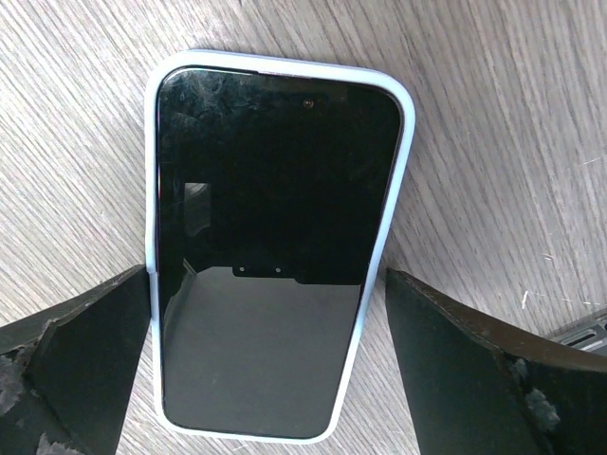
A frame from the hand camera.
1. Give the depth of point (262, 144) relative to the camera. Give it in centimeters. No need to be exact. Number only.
12
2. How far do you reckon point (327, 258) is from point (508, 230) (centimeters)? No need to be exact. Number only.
6
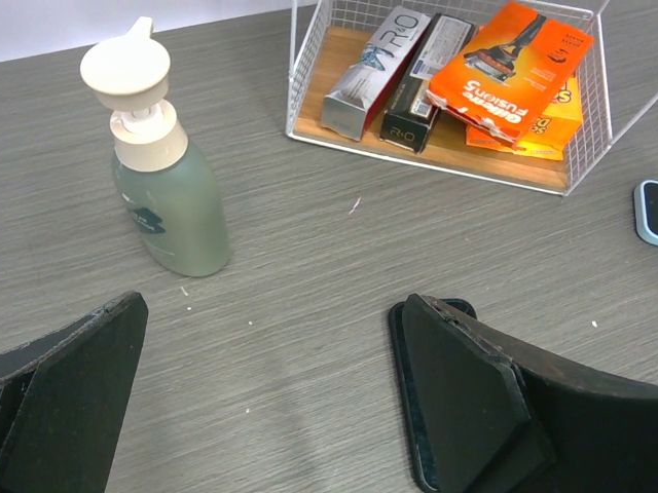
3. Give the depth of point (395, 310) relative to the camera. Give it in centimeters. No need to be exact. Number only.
39
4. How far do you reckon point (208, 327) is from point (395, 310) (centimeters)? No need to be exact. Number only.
16
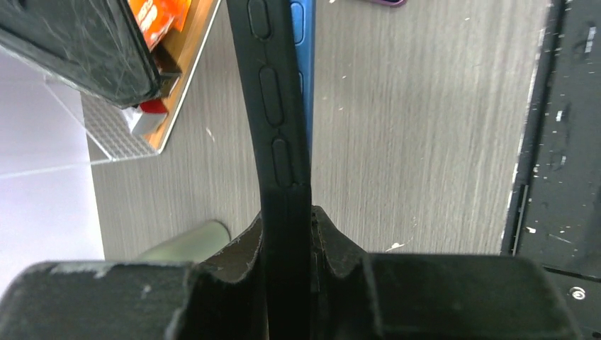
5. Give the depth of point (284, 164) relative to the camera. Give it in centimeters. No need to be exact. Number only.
6
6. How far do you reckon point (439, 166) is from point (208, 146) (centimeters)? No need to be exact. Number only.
31
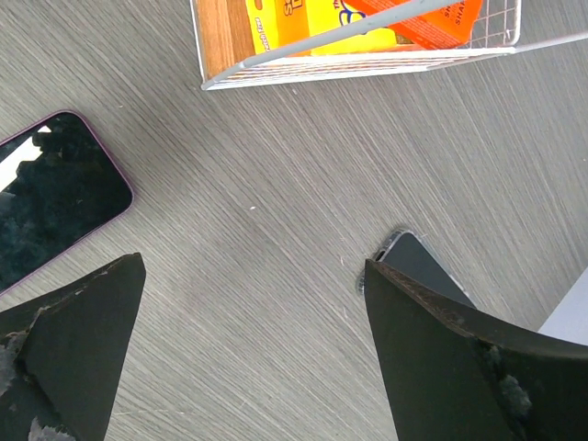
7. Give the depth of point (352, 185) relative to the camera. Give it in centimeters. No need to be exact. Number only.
33
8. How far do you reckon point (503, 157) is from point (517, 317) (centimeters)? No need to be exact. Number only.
19
